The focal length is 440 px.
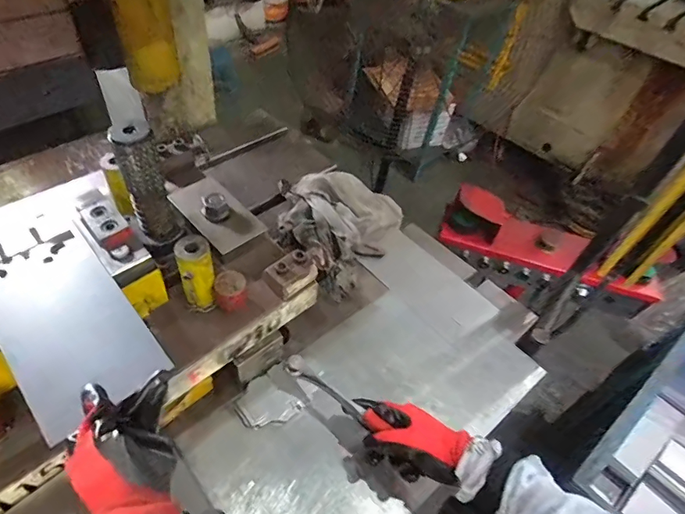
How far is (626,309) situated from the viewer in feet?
4.237

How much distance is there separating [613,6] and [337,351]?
2.131m

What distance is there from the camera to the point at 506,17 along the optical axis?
227.8 centimetres

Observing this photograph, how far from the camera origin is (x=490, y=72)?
8.604 ft

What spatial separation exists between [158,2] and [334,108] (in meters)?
2.280

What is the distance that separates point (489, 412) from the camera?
0.666 metres

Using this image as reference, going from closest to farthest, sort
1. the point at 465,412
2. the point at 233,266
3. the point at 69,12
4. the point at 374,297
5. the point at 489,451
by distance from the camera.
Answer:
the point at 69,12 → the point at 489,451 → the point at 233,266 → the point at 465,412 → the point at 374,297

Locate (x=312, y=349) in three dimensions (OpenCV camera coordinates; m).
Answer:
(-0.047, 0.142, 0.672)

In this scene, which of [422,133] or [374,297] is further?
[422,133]

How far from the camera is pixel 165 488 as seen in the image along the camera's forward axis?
0.359 metres

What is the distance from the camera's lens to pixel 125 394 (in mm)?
400

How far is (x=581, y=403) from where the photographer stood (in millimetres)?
1528

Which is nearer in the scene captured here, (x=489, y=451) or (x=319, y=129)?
(x=489, y=451)

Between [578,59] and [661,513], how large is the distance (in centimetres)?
179.0

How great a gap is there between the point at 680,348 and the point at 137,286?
1.527 metres

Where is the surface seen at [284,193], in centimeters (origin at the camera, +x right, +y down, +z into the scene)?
(-12.3, -13.3, 91.3)

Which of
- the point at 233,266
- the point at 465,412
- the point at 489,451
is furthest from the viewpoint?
the point at 465,412

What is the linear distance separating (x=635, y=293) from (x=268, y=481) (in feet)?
3.594

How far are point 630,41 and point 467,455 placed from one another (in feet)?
8.327

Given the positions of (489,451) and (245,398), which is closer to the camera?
(489,451)

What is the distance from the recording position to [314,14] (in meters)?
2.289

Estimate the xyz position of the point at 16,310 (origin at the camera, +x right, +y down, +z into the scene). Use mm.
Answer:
(-335, 55, 428)

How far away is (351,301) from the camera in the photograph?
0.754 metres
